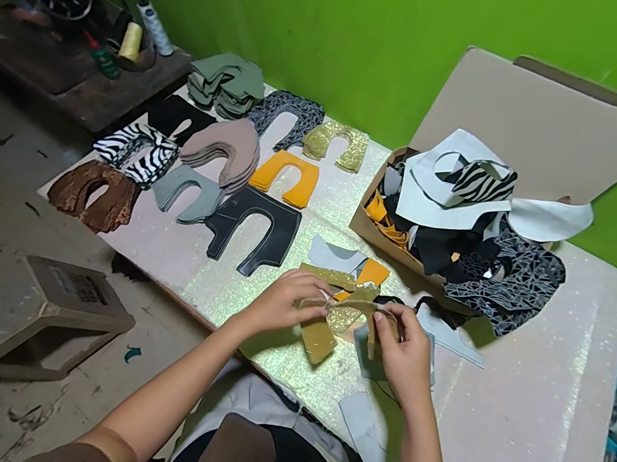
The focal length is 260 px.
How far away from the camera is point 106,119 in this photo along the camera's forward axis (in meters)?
0.731

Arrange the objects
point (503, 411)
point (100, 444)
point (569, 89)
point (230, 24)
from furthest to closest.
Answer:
point (230, 24)
point (503, 411)
point (569, 89)
point (100, 444)

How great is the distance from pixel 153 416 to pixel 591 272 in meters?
0.821

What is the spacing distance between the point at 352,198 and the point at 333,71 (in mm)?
308

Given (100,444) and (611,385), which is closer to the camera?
(100,444)

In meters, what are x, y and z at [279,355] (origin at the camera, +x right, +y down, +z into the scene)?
(-0.055, 0.233, 0.492)

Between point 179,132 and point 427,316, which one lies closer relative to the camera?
point 427,316

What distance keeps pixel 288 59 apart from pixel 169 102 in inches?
13.25

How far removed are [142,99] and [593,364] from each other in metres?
1.207

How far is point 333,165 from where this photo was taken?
0.674 m

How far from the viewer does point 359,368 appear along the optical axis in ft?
1.595

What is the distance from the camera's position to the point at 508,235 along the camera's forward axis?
0.500 m

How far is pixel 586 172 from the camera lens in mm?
436

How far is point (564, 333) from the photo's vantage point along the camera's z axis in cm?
50.8

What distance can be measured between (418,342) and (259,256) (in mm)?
348

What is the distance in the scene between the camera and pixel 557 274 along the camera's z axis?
0.460 metres

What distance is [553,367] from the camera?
18.92 inches

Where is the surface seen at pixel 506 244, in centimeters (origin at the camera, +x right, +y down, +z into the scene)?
(36.9, 2.5, 49.0)

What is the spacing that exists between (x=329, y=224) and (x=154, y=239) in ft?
1.279

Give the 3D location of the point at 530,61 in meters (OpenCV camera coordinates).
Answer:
(0.342, -0.261, 0.405)

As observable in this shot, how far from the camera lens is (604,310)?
523 millimetres

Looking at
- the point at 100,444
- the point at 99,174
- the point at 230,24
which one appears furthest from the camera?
the point at 230,24

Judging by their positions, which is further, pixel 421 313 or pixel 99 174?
pixel 99 174
